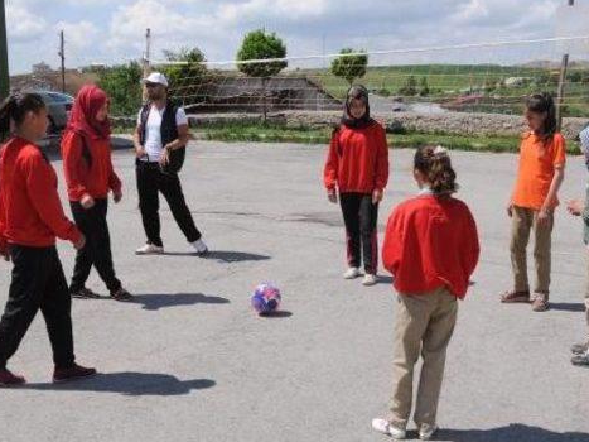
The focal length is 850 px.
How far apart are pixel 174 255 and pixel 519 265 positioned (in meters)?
3.73

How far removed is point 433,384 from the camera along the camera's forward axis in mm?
4363

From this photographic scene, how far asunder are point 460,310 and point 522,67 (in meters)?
17.0

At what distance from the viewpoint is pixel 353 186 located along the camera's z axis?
786 centimetres

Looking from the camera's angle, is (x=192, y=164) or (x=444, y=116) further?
(x=444, y=116)

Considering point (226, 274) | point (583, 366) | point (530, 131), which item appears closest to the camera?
point (583, 366)

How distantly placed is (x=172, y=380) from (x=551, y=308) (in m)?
3.35

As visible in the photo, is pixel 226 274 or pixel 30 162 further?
pixel 226 274

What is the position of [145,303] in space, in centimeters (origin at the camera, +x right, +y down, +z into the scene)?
(-125, 69, 716)

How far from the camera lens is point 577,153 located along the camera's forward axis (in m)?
19.1

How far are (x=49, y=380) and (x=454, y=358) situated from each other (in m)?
2.63

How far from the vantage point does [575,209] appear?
561cm

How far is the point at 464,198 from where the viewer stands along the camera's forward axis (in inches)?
516

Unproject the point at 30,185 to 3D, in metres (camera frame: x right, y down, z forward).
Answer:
(-1.54, -0.21, 4.97)

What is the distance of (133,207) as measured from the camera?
12.3m

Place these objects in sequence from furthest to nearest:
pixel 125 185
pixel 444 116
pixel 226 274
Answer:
pixel 444 116
pixel 125 185
pixel 226 274

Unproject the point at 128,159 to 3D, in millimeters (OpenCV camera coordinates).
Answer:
(-3839, -1410, 19684)

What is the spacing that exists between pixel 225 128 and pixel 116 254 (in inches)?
690

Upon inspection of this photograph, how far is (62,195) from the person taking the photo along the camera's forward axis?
43.8 ft

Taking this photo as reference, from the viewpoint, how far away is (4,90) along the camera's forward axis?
87.1 ft

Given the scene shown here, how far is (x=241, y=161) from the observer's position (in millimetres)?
18705

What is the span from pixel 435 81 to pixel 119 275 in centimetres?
1739

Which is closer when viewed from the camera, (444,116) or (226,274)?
(226,274)
